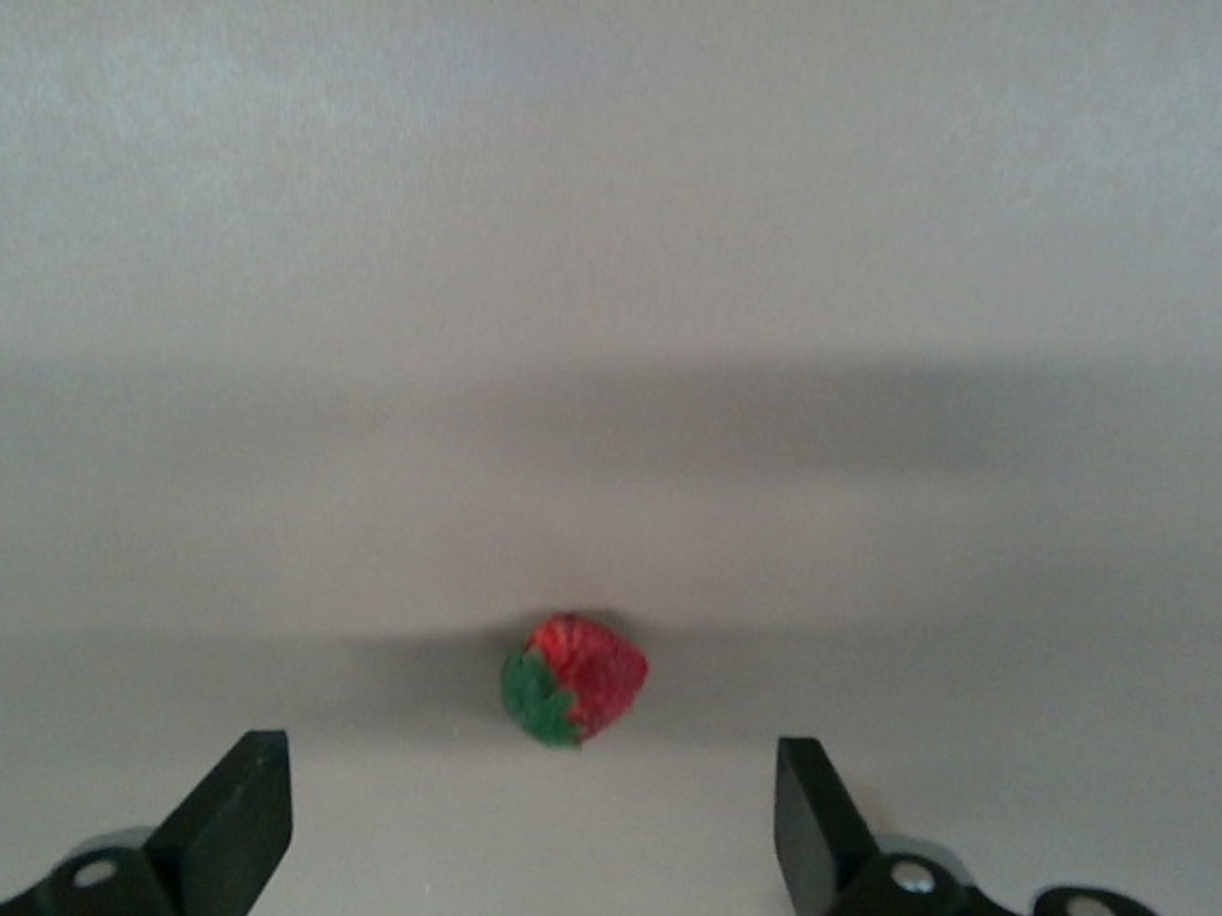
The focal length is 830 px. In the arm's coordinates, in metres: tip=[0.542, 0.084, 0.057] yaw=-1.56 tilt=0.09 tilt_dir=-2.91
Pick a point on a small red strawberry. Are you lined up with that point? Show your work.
Small red strawberry: pixel (578, 675)
Going straight down, the gripper lands at: (546, 661)
Gap right in the image: about 0.007 m
Gap up in the image: about -0.003 m
Image right, in the arm's axes = (cos(yaw), sin(yaw)) = (cos(-1.56), sin(-1.56)) = (0.011, -1.000)
Image up, in the arm's axes = (-sin(yaw), cos(yaw)) = (1.000, 0.011)
Move = gap right * image right + gap up * image up = 0.007 * (0.011, -1.000) + (-0.003) * (1.000, 0.011) = (-0.003, -0.007) m
Goal = tip + move = (0.542, 0.084) + (-0.003, -0.007) = (0.539, 0.077) m
Length of the move = sqrt((-0.003)^2 + (-0.007)^2) = 0.008 m
Lined up (within 0.02 m)? 0.008 < 0.02, so yes
